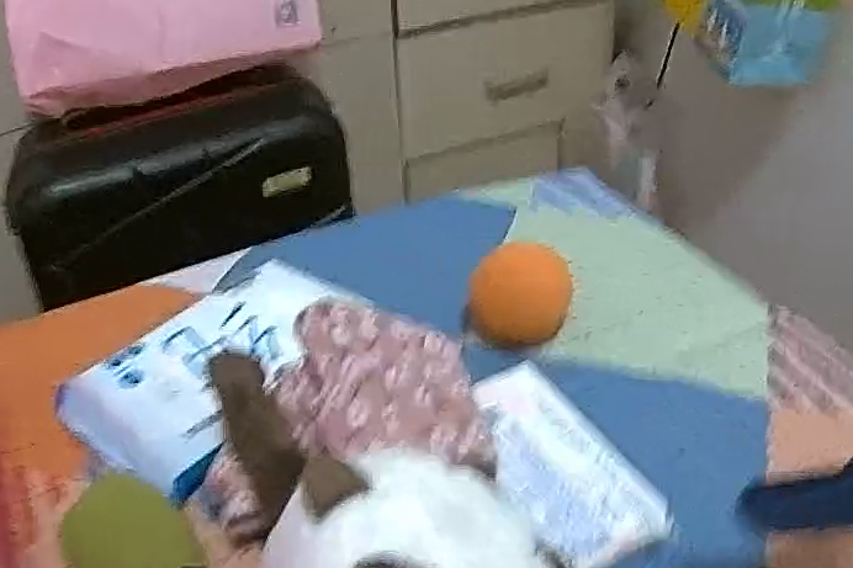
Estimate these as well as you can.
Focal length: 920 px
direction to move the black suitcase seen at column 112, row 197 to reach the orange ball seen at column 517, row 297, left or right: right
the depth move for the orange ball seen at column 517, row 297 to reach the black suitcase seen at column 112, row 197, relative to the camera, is farther
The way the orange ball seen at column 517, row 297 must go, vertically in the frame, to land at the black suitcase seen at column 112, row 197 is up.
